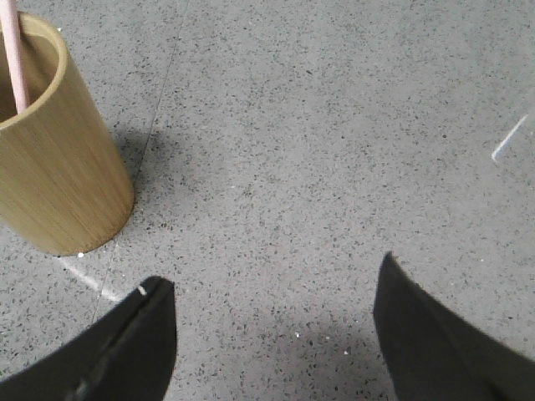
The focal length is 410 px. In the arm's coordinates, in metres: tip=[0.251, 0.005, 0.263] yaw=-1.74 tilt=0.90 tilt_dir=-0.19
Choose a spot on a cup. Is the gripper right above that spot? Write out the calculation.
Cup: at (68, 191)
Where the gripper would land: (271, 376)
Gap right in the picture ≈ -0.106 m
Gap up in the picture ≈ 0.082 m
Picture right, in the arm's axes = (cos(yaw), sin(yaw)) = (cos(-1.74), sin(-1.74)) = (-0.168, -0.986)
Picture up, in the arm's axes = (-sin(yaw), cos(yaw)) = (0.986, -0.168)
Move = gap right × picture right + gap up × picture up = -0.106 × (-0.168, -0.986) + 0.082 × (0.986, -0.168) = (0.099, 0.091) m
Target = tip + move = (0.251, 0.005) + (0.099, 0.091) = (0.350, 0.096) m
Distance to move = √(0.099² + 0.091²) = 0.134 m
Lined up (within 0.02 m)? 0.134 ≥ 0.02, so no
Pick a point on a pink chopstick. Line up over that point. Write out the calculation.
Pink chopstick: at (19, 85)
Where the gripper would land: (271, 376)
Gap right in the picture ≈ -0.130 m
Gap up in the picture ≈ 0.129 m
Picture right, in the arm's axes = (cos(yaw), sin(yaw)) = (cos(-1.74), sin(-1.74)) = (-0.168, -0.986)
Picture up, in the arm's axes = (-sin(yaw), cos(yaw)) = (0.986, -0.168)
Move = gap right × picture right + gap up × picture up = -0.130 × (-0.168, -0.986) + 0.129 × (0.986, -0.168) = (0.149, 0.107) m
Target = tip + move = (0.251, 0.005) + (0.149, 0.107) = (0.400, 0.112) m
Distance to move = √(0.149² + 0.107²) = 0.183 m
Lined up before the move (within 0.02 m)? 0.183 ≥ 0.02, so no
